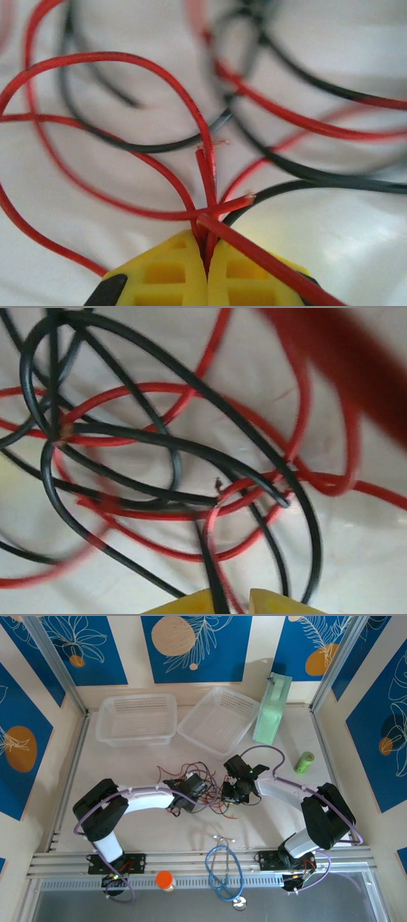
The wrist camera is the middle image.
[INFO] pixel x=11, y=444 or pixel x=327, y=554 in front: pixel x=327, y=554
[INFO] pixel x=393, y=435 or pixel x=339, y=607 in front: pixel x=393, y=435
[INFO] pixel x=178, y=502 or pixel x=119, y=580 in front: pixel x=178, y=502
